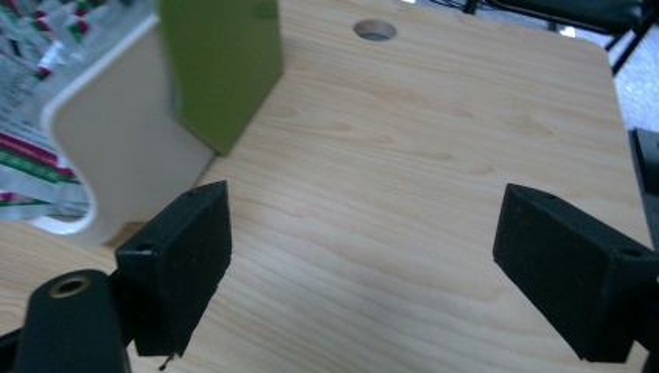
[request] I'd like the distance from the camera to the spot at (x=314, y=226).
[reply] Around 22.8 centimetres
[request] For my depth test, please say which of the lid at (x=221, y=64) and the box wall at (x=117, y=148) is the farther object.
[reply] The lid
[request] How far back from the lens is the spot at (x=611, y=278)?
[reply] Around 6.2 centimetres
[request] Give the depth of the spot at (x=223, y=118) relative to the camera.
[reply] Around 23.9 centimetres
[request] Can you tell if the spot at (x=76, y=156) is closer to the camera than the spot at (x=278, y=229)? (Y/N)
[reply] Y
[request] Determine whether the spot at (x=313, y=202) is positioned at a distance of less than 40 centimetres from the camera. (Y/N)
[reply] Y
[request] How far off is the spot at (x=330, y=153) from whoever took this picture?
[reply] Around 26.8 centimetres
